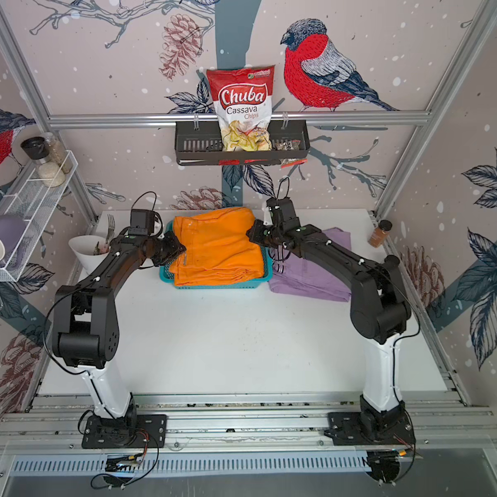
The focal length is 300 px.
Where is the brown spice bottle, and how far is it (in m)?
(377, 239), 1.093 m
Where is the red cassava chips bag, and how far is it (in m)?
(242, 96), 0.815 m
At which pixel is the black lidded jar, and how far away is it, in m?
(36, 148), 0.794 m
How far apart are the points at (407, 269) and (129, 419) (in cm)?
103.6
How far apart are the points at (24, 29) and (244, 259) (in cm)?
84.8
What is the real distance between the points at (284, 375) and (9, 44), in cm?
114.0
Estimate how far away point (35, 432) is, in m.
0.759
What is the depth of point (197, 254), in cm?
93.3
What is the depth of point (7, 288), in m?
0.808
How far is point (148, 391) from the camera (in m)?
0.820
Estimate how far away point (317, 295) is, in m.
0.986
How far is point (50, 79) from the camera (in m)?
0.889
